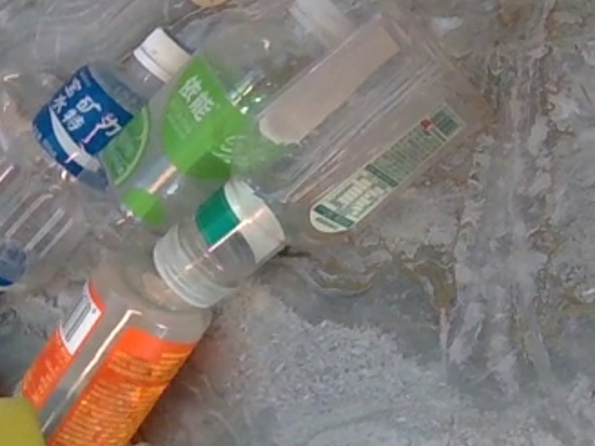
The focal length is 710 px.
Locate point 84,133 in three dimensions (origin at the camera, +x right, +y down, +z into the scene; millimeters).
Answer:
(-111, -48, 386)

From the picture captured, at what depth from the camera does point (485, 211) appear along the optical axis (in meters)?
0.298

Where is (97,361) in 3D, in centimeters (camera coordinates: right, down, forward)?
(-8.4, 5.8, 32.1)

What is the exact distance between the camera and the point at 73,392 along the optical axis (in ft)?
1.065

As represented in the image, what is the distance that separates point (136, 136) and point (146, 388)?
11.9cm

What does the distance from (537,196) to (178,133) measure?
0.549 feet

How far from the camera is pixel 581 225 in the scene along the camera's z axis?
0.272 metres

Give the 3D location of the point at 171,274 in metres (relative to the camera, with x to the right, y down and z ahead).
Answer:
(-0.055, 0.022, 0.329)

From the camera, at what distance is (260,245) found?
320mm

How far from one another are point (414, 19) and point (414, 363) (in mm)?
146

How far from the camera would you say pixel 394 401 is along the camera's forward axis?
0.299m

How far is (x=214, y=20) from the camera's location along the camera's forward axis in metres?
0.440

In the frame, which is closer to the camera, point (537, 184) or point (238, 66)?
point (537, 184)

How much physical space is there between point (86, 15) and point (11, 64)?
3.12 inches

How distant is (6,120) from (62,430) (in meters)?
0.202

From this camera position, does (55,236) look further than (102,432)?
Yes

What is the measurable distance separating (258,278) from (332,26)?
0.423 ft

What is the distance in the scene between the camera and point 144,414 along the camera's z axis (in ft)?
1.119

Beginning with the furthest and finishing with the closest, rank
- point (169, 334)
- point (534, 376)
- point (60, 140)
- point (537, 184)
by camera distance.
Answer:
point (60, 140) > point (169, 334) > point (537, 184) > point (534, 376)

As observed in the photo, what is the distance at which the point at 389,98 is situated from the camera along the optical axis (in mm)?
282

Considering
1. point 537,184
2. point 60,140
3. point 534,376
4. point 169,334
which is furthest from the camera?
point 60,140

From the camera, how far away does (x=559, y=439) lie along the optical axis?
25.6cm

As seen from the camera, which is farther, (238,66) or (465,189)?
(238,66)
